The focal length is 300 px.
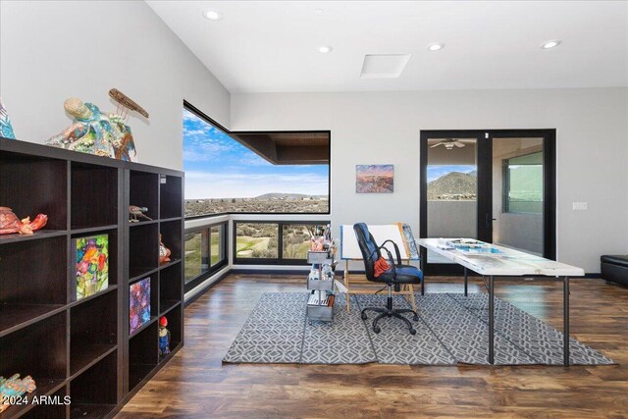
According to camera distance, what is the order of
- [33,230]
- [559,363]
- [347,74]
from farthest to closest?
[347,74]
[559,363]
[33,230]

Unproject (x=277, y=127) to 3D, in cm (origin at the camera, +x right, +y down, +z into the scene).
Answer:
(-62, -139, 506)

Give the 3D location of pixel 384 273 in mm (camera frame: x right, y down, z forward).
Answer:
(724, 658, 3086)

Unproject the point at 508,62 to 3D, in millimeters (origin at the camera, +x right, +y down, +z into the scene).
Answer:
(2552, -1929, 3920)

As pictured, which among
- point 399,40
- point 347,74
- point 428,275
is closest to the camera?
point 399,40

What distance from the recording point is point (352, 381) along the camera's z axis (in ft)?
7.24

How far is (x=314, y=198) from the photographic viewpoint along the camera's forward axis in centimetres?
529

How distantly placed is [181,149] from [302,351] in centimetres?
255

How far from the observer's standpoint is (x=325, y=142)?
534cm

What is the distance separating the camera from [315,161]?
17.5ft

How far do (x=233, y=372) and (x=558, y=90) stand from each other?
20.4 ft

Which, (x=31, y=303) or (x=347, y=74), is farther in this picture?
(x=347, y=74)

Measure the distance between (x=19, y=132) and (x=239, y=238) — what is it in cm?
382

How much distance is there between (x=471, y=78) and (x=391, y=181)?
1890 mm

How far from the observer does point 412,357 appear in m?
2.51

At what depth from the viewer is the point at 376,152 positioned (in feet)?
16.5

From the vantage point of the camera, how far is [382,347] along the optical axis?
105 inches

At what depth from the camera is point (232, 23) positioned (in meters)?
3.01

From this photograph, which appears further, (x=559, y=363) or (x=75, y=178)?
(x=559, y=363)

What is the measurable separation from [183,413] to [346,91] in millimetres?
4701

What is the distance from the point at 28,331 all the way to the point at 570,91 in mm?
7075

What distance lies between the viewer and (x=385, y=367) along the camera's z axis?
7.83 ft

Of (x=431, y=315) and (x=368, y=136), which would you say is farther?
(x=368, y=136)
